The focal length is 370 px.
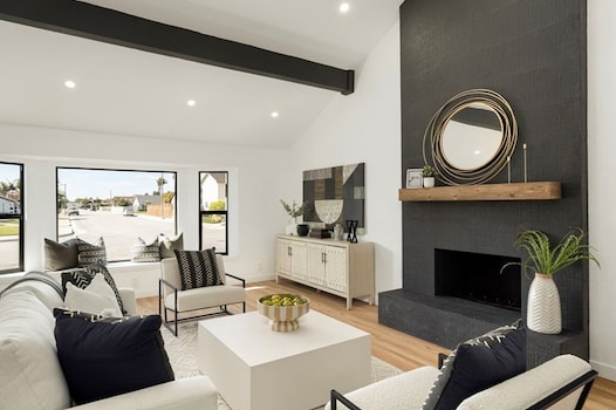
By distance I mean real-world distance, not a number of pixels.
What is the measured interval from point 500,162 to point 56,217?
5472mm

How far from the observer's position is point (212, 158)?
19.0 feet

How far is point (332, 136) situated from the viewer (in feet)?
18.5

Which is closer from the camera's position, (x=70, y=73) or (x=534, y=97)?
(x=534, y=97)

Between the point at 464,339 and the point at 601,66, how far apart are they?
2419 mm

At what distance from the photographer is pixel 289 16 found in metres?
3.98

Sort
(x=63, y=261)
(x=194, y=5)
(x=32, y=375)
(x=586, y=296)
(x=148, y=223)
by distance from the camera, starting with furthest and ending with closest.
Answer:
(x=148, y=223)
(x=63, y=261)
(x=194, y=5)
(x=586, y=296)
(x=32, y=375)

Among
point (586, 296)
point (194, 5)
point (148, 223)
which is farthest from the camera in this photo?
point (148, 223)

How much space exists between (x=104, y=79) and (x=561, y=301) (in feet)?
15.9

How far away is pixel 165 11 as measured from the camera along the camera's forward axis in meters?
3.48

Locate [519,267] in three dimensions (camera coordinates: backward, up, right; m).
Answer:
(-3.61, -0.59, 1.98)

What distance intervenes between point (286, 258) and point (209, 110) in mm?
2533

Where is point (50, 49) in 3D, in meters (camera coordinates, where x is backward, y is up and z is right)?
(-3.49, 1.50, -2.49)

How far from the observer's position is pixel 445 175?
388 centimetres

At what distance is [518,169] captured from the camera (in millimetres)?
3308

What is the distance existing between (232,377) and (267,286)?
3.64 m

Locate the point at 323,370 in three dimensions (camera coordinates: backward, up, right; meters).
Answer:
(-2.38, -1.04, 0.10)

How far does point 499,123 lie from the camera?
3.43m

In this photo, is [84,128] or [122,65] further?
[84,128]

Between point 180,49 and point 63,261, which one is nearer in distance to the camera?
point 180,49

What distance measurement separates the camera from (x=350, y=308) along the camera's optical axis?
474 cm

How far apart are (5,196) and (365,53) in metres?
4.98

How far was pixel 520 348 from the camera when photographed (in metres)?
1.49
